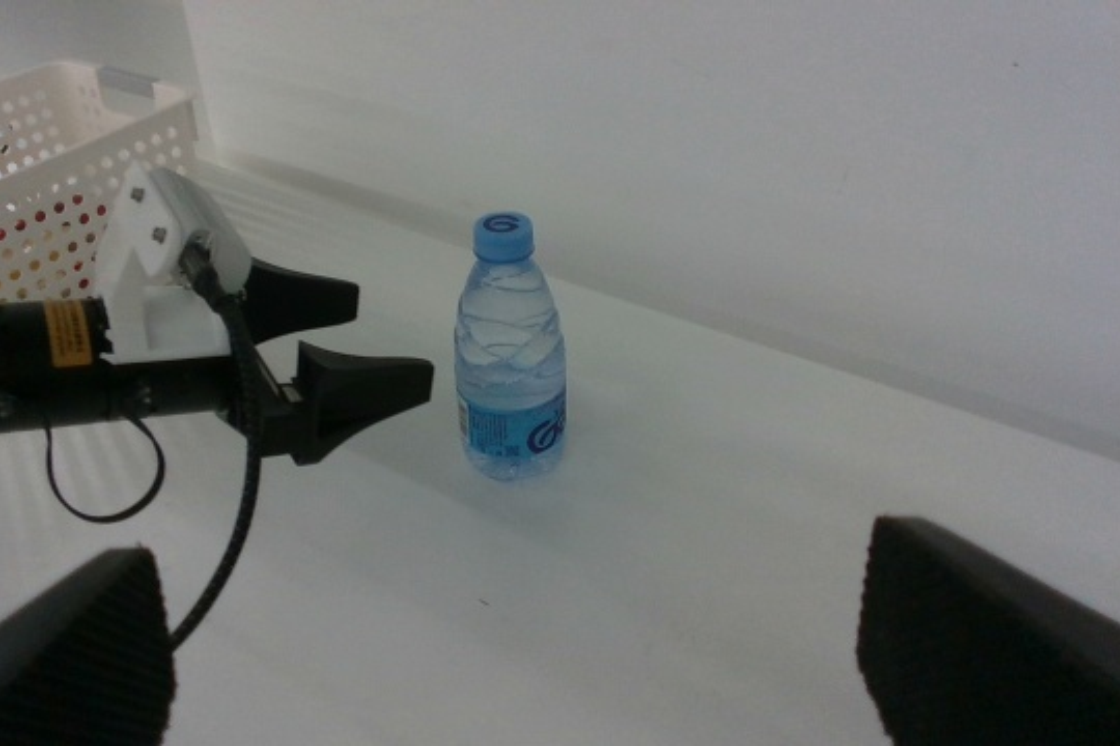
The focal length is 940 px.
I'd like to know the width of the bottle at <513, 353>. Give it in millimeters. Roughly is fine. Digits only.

64

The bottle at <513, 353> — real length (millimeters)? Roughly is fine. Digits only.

162

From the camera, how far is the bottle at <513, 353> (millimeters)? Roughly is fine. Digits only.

525

